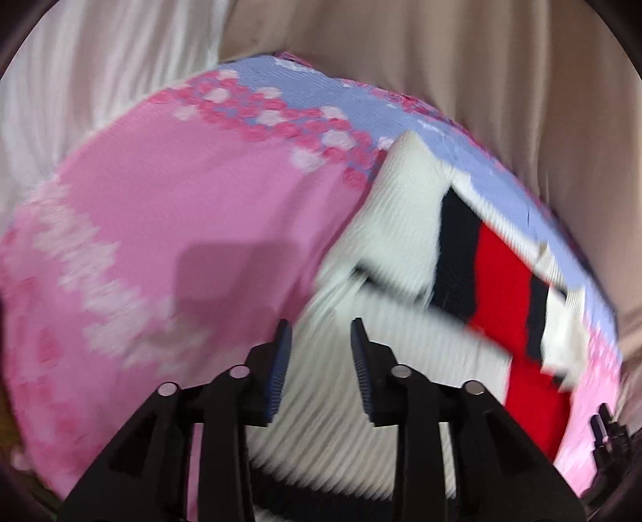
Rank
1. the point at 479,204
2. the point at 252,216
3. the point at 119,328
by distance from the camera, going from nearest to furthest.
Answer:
the point at 119,328 < the point at 252,216 < the point at 479,204

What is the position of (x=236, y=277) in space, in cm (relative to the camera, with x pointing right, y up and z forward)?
(-6.1, -1.2, 17.2)

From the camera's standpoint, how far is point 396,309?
0.594 feet

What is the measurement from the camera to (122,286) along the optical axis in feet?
0.478

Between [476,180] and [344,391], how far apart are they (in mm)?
360

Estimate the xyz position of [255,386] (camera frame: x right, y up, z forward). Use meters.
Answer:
(-0.022, -0.042, 0.074)

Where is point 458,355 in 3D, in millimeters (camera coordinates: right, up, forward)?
(119, -82, 178)

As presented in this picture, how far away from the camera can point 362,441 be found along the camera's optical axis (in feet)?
0.439

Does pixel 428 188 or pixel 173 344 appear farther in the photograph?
pixel 428 188

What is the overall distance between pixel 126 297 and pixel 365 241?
0.187 m

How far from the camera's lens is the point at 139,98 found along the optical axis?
0.242 m

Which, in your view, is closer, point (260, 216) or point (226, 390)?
point (226, 390)

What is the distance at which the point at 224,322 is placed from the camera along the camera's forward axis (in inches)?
6.13

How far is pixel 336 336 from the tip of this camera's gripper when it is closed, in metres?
0.035

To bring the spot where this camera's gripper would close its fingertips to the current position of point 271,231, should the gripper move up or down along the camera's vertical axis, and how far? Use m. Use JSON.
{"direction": "up", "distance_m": 0.059}

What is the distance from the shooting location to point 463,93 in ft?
1.153

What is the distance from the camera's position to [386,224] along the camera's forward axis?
7.23 inches

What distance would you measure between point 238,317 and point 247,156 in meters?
0.161

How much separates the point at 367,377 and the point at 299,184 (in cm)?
18.7

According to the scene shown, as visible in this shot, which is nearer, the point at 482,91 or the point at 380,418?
the point at 380,418

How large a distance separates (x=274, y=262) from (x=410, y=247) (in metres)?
0.105

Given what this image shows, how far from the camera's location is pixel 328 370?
150mm

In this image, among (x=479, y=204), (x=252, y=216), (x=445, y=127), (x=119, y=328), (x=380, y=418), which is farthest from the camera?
(x=445, y=127)

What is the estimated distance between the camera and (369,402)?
7.3 centimetres

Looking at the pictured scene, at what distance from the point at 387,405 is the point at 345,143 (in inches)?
10.84

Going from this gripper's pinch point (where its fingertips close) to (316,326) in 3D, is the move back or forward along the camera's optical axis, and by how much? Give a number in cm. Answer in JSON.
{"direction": "forward", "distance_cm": 2.8}

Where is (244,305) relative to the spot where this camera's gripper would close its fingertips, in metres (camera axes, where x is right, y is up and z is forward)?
(-0.053, 0.004, 0.034)
